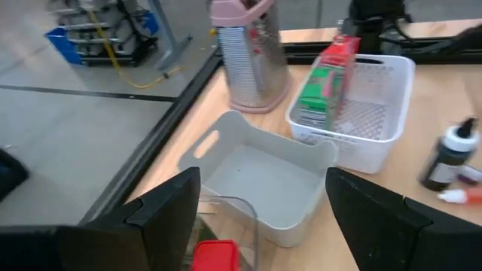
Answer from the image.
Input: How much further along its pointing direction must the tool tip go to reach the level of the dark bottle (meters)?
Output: Approximately 0.150m.
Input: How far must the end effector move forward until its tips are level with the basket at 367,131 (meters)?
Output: Approximately 0.295m.
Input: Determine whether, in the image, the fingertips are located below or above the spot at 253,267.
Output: Above.
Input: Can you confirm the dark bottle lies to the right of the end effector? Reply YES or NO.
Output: YES.
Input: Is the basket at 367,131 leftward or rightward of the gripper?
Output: Right.
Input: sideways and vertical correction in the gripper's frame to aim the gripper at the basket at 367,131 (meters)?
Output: 0.199m to the right / 0.075m down.
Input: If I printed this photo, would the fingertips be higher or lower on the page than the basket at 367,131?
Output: Lower.
